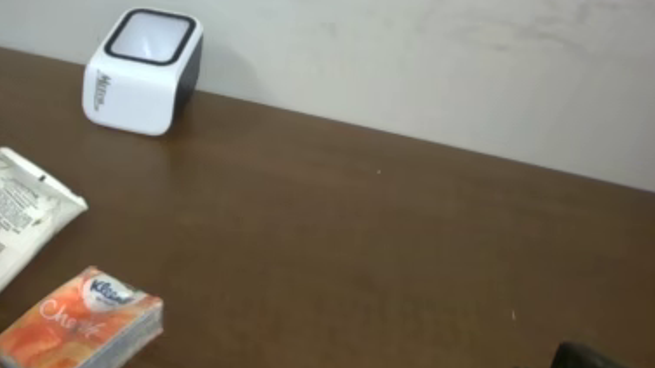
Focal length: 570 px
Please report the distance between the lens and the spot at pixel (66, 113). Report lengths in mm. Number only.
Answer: 530
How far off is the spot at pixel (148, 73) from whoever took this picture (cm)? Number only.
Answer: 49.5
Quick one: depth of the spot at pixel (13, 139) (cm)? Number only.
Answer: 46.8
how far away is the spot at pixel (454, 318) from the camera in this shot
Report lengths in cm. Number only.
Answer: 38.8
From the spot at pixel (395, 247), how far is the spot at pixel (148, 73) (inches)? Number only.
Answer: 10.4
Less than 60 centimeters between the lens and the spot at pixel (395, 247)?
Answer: yes
